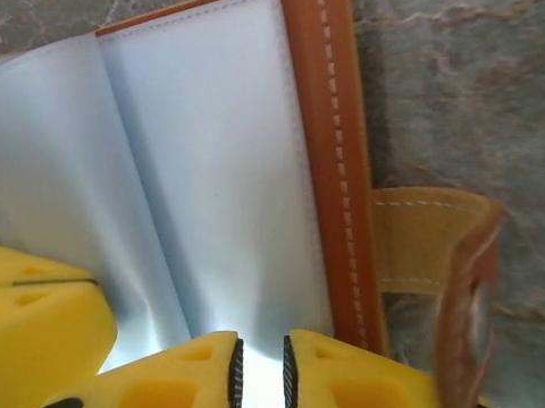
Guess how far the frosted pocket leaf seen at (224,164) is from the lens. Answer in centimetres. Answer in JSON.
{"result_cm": 9.1}
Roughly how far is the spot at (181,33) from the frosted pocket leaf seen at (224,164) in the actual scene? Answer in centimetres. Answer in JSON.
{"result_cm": 2.7}
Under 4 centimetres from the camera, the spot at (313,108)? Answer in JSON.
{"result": false}
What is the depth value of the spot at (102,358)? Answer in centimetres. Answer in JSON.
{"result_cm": 9.4}
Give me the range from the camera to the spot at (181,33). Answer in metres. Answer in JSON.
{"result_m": 0.085}
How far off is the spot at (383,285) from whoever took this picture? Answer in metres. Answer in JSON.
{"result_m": 0.093}
